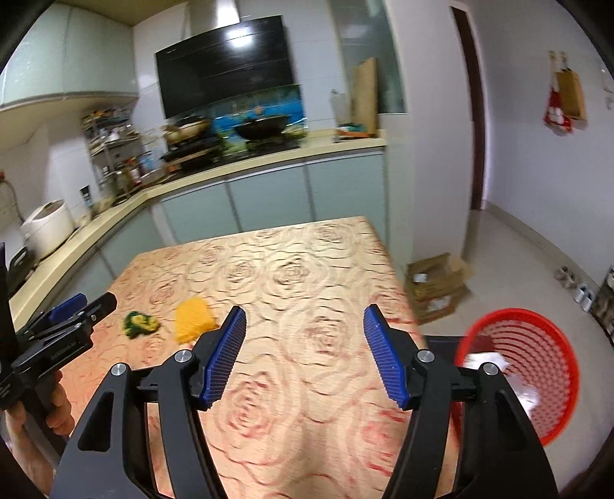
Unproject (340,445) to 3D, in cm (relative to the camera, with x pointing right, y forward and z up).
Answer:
(3.1, 15.5, -17.1)

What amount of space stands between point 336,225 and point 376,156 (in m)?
0.678

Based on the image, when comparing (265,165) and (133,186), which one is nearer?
(265,165)

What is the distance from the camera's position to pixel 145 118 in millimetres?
1158

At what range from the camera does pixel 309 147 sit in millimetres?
982

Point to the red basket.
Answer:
(537, 369)

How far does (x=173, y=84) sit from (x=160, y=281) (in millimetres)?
1346

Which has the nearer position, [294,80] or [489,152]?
[294,80]

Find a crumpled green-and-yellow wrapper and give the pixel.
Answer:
(140, 323)

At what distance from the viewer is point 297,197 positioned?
3.493ft

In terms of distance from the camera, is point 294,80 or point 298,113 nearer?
point 294,80

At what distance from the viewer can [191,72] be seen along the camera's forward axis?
1000mm

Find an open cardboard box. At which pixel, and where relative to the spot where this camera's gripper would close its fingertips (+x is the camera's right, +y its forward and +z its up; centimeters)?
(438, 284), offset (57.5, 77.3, -10.4)

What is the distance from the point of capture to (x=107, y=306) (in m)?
0.152

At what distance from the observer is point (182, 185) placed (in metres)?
0.968

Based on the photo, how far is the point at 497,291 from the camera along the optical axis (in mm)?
1006

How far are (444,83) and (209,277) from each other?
0.988 m

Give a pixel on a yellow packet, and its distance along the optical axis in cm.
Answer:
[192,319], 30.0 cm

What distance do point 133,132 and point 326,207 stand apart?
1339mm

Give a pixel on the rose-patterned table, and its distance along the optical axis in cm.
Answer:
[307, 269], 39.2 cm

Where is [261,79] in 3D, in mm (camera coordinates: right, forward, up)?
(-262, 1120, 1033)

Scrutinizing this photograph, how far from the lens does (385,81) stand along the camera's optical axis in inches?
30.17
